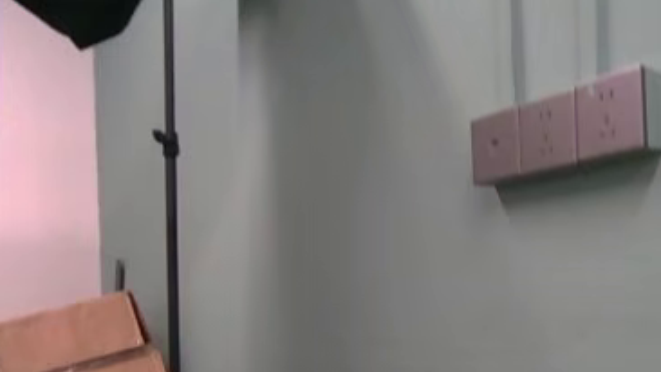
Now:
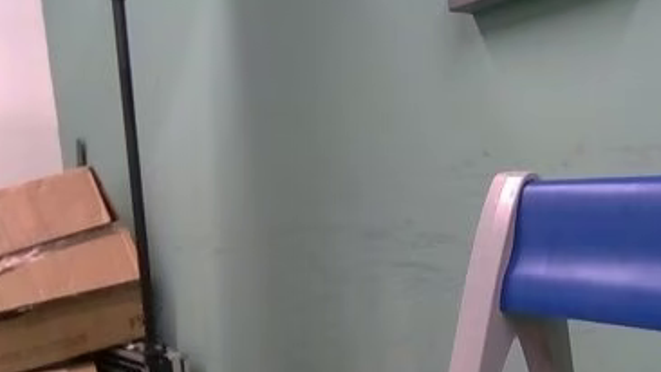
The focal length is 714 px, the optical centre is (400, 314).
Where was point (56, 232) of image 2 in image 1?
[92, 353]
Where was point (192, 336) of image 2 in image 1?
out of view
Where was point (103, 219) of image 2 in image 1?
[137, 342]
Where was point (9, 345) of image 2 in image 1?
out of view
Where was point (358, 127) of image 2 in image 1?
[386, 278]
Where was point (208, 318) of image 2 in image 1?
out of view
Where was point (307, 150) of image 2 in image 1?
[337, 294]
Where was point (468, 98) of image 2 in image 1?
[490, 262]
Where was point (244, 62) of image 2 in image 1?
[281, 208]
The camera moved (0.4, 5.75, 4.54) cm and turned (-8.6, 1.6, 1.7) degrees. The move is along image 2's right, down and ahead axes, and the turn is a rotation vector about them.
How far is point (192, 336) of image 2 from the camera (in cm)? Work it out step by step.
Match in image 1: out of view, so can't triangulate
Estimated depth ≈ 174.0 cm
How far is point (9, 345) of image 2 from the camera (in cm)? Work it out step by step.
Match in image 1: out of view, so can't triangulate
Estimated depth ≈ 166.1 cm
